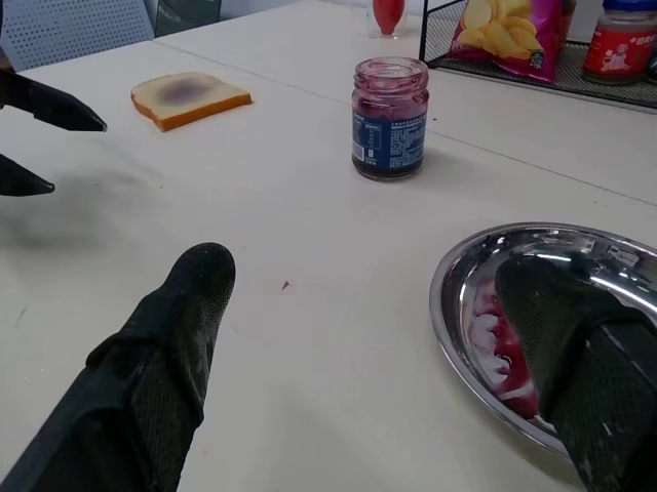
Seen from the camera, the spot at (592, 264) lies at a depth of 22.0 cm.
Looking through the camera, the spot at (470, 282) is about 21.8 cm away.
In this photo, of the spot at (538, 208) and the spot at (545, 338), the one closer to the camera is the spot at (545, 338).
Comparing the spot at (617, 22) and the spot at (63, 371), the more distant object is the spot at (617, 22).
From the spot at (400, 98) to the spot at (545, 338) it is 23.0 cm.
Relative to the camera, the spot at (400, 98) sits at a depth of 27.7 cm.
